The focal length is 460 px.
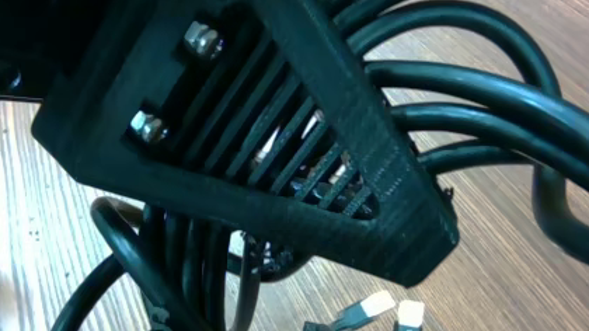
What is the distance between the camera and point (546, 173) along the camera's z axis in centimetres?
9.3

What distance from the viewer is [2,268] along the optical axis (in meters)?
0.384

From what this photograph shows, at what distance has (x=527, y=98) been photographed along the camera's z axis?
3.35 inches

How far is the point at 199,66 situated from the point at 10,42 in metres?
0.035

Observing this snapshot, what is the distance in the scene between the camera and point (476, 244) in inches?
14.43

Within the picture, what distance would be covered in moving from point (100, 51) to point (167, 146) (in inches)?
0.92

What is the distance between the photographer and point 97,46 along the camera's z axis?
88mm

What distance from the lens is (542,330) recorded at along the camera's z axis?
0.332 meters

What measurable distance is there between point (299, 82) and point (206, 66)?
0.019 meters

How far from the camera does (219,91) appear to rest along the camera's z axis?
92mm

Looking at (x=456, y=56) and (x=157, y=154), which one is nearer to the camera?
(x=157, y=154)

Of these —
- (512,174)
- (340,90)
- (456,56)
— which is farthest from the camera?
(456,56)

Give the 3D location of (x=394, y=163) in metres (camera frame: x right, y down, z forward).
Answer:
(0.018, 0.000, 0.088)

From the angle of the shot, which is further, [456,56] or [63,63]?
[456,56]

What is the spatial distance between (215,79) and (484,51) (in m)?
0.429

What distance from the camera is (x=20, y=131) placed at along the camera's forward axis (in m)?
0.462

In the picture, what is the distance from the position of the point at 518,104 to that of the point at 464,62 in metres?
0.399

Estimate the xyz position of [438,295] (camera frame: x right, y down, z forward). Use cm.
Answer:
(10.6, 9.7, 34.8)

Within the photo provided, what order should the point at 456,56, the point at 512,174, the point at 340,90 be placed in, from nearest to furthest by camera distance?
the point at 340,90 → the point at 512,174 → the point at 456,56

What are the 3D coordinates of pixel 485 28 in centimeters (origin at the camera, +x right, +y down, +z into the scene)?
(3.9, -2.8, 9.8)

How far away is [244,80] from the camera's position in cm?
9.0

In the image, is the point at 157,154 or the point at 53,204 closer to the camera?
the point at 157,154

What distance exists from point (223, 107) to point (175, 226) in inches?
1.27
